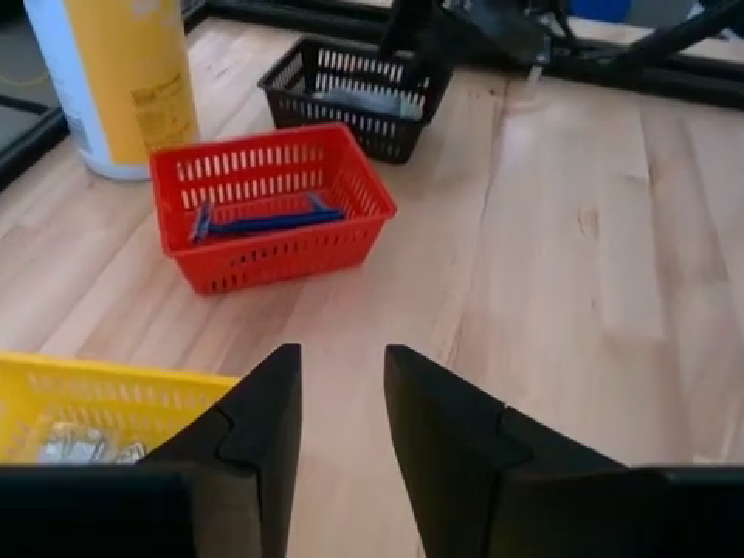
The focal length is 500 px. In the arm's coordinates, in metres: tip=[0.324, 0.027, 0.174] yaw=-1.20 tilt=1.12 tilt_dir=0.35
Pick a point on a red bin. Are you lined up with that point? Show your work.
Red bin: pixel (264, 267)
Spot straight below the gripper: below the picture
Error right in the picture ≈ -0.030 m
Error up in the picture ≈ 0.183 m
Picture right, in the arm's axes = (cos(yaw), sin(yaw)) = (cos(-1.20), sin(-1.20)) = (0.362, -0.932)
Picture up, in the arm's axes = (-sin(yaw), cos(yaw)) = (0.932, 0.362)
Move = error right * picture right + error up * picture up = -0.030 * (0.362, -0.932) + 0.183 * (0.932, 0.362) = (0.160, 0.094) m
Target = tip + move = (0.324, 0.027) + (0.160, 0.094) = (0.484, 0.121) m
Length of the move = sqrt(0.160^2 + 0.094^2) = 0.186 m
Lined up (within 0.02 m)? 0.186 >= 0.02, so no
